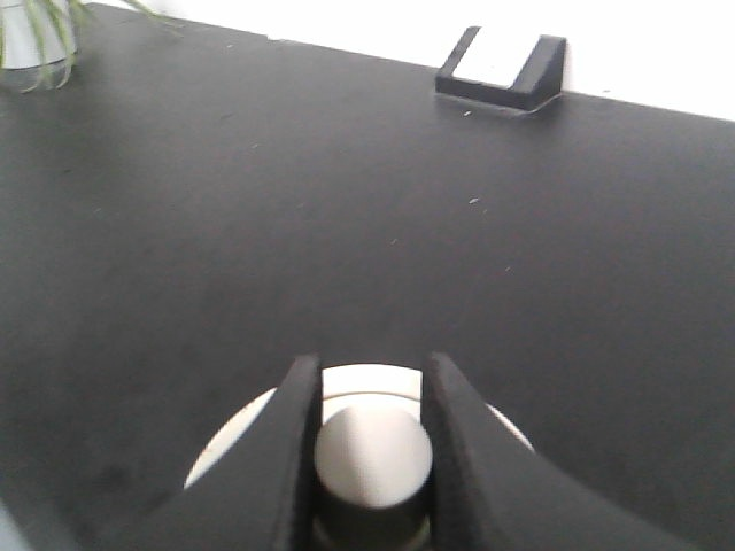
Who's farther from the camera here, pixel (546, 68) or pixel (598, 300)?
pixel (546, 68)

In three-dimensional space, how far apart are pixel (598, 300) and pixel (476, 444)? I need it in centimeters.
38.2

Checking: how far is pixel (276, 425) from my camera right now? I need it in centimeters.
8.9

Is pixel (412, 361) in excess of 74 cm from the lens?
no

